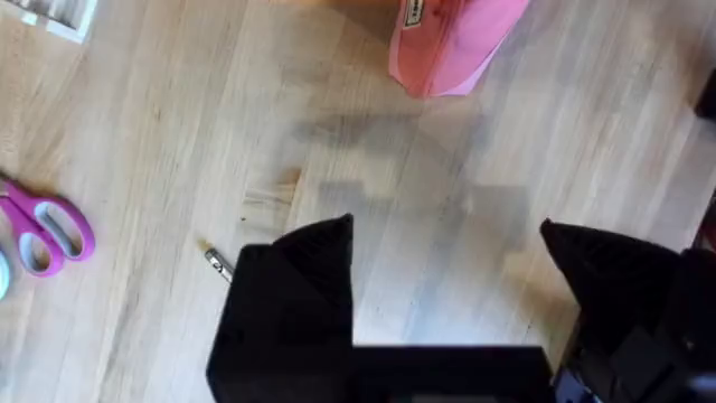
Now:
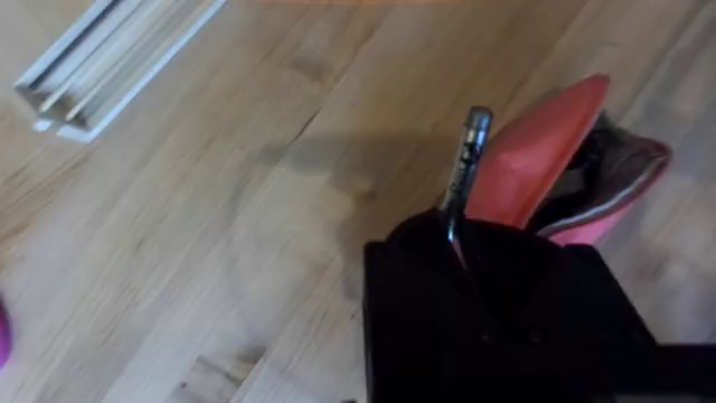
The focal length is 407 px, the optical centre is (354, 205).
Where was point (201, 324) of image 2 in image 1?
[237, 164]
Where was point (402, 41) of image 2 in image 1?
out of view
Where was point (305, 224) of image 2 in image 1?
[294, 43]
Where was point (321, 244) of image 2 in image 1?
[315, 56]
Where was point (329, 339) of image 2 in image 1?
[352, 139]
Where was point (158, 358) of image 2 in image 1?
[213, 206]
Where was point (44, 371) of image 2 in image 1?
[126, 246]
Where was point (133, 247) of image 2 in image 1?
[156, 120]
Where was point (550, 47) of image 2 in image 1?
out of view
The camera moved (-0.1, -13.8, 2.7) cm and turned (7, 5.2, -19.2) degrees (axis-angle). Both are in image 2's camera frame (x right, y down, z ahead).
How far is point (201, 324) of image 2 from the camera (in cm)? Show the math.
In image 1: (237, 164)
Lens distortion: small
Without the rotation = (237, 164) rotated by (-7, -5.2, 19.2) degrees = (210, 169)
Shift in y = 169 - 324 = -155 px
Pixels from centre = 169 - 205 = -36 px
Depth = (focal length * move down - pixels from centre * move ahead) / shift = (407 * (-13.8) - (-36) * 2.7) / (-155) = (-5616.6 - (-97.2)) / (-155) = -5519.4 / (-155) = 35.6 cm
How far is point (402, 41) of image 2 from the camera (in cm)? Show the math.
In image 1: out of view, so can't triangulate
Depth by eye ≈ 37.5 cm
